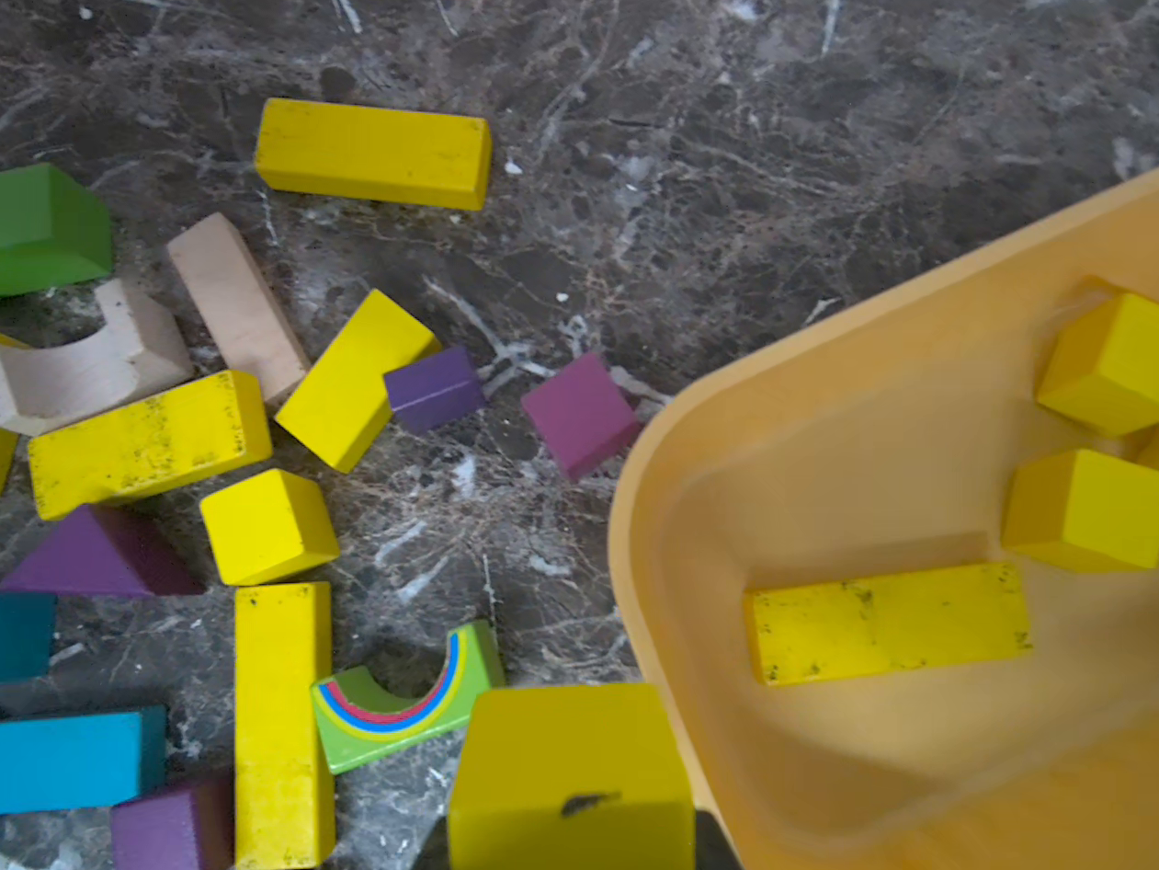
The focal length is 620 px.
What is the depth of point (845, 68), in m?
0.258
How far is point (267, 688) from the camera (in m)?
0.219
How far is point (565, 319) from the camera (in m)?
0.248
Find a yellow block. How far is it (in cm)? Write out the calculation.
Pixel: (885, 622)
Opposite edges: (750, 641), (1025, 607)
Apparent span = √((1025 - 750)² + (641 - 607)²) = 277 px
Actual span ≈ 9.2 cm
Distance from the camera = focal length · actual span / apparent span = 620 · 9.2 / 277 = 20.6 cm
